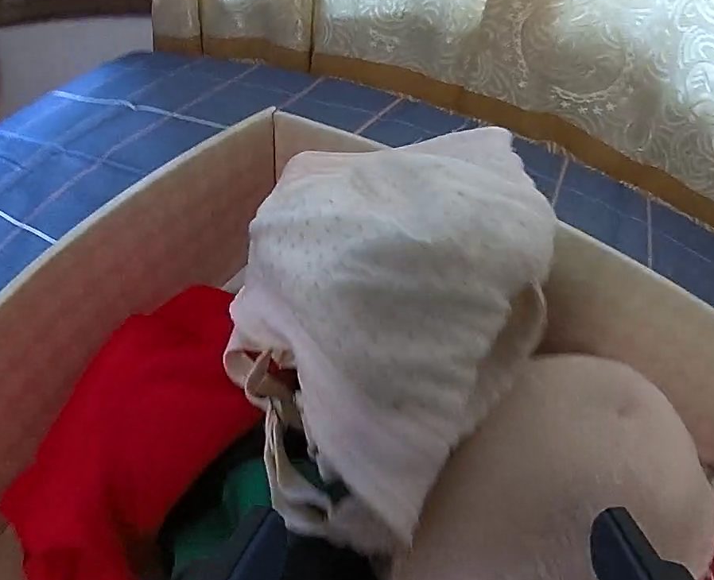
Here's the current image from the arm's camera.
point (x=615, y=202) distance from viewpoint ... 39 cm.
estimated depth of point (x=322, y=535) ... 13 cm.
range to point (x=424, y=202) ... 14 cm.
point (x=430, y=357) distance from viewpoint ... 13 cm.
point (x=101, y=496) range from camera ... 12 cm.
